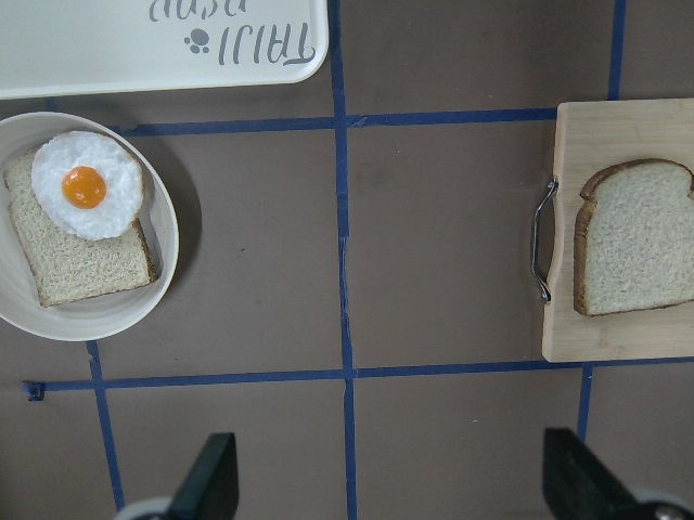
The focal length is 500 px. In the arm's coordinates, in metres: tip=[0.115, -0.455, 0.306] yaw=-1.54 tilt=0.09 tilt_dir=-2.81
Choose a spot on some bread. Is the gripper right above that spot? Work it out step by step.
Bread: pixel (634, 219)
Going straight down, the gripper lands at: (355, 261)
Offset right in the picture ≈ 0.241 m
Offset up in the picture ≈ 0.037 m
Picture right, in the arm's axes = (cos(yaw), sin(yaw)) = (cos(-1.54), sin(-1.54)) = (0.031, -1.000)
Picture up, in the arm's axes = (-sin(yaw), cos(yaw)) = (1.000, 0.031)
Move = offset right * picture right + offset up * picture up = 0.241 * (0.031, -1.000) + 0.037 * (1.000, 0.031) = (0.044, -0.240) m
Goal = tip + move = (0.115, -0.455) + (0.044, -0.240) = (0.159, -0.695) m
Length of the move = sqrt(0.044^2 + (-0.240)^2) = 0.244 m
Lined up (within 0.02 m)? 0.244 >= 0.02, so no
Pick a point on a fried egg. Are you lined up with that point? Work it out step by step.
Fried egg: pixel (85, 179)
Going straight down, the gripper lands at: (355, 261)
Offset right in the picture ≈ -0.219 m
Offset up in the picture ≈ 0.081 m
Picture right, in the arm's axes = (cos(yaw), sin(yaw)) = (cos(-1.54), sin(-1.54)) = (0.031, -1.000)
Picture up, in the arm's axes = (-sin(yaw), cos(yaw)) = (1.000, 0.031)
Move = offset right * picture right + offset up * picture up = -0.219 * (0.031, -1.000) + 0.081 * (1.000, 0.031) = (0.074, 0.222) m
Goal = tip + move = (0.115, -0.455) + (0.074, 0.222) = (0.189, -0.233) m
Length of the move = sqrt(0.074^2 + 0.222^2) = 0.234 m
Lined up (within 0.02 m)? 0.234 >= 0.02, so no
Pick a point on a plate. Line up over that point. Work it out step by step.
Plate: pixel (100, 316)
Going straight down, the gripper lands at: (355, 261)
Offset right in the picture ≈ -0.232 m
Offset up in the picture ≈ -0.043 m
Picture right, in the arm's axes = (cos(yaw), sin(yaw)) = (cos(-1.54), sin(-1.54)) = (0.031, -1.000)
Picture up, in the arm's axes = (-sin(yaw), cos(yaw)) = (1.000, 0.031)
Move = offset right * picture right + offset up * picture up = -0.232 * (0.031, -1.000) + (-0.043) * (1.000, 0.031) = (-0.050, 0.231) m
Goal = tip + move = (0.115, -0.455) + (-0.050, 0.231) = (0.065, -0.224) m
Length of the move = sqrt((-0.050)^2 + 0.231^2) = 0.236 m
Lined up already (within 0.02 m)? 0.236 >= 0.02, so no
